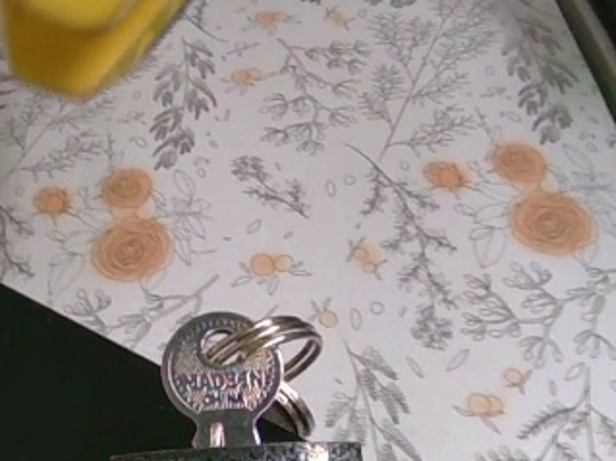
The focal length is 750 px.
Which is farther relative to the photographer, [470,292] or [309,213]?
[309,213]

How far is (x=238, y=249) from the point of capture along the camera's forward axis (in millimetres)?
363

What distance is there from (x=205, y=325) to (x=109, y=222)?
289mm

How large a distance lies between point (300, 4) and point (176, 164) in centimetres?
15.6

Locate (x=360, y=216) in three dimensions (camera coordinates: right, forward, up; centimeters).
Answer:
(2.5, 37.7, 0.6)

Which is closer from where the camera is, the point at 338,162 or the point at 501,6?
the point at 338,162

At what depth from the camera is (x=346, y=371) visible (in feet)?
1.05

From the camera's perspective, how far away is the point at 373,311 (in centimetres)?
34.1

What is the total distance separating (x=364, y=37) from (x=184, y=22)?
0.372ft

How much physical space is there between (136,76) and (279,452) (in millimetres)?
391

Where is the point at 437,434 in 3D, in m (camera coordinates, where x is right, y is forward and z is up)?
(0.051, 0.303, -0.082)

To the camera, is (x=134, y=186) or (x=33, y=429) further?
(x=134, y=186)

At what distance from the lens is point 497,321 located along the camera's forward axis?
33.9 cm

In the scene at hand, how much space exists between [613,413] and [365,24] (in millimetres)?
275

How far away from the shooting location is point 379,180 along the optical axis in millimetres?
392

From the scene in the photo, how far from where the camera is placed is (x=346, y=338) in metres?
0.33

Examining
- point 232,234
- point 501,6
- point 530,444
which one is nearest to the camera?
point 530,444

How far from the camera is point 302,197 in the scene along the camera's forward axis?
1.264 ft

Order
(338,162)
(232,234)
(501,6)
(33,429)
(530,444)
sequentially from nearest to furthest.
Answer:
(33,429), (530,444), (232,234), (338,162), (501,6)

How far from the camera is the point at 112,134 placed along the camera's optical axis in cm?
41.5

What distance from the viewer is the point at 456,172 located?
0.40 metres

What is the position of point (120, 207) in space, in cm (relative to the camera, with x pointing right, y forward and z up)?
(-9.6, 38.0, 1.2)

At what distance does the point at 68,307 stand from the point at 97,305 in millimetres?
14
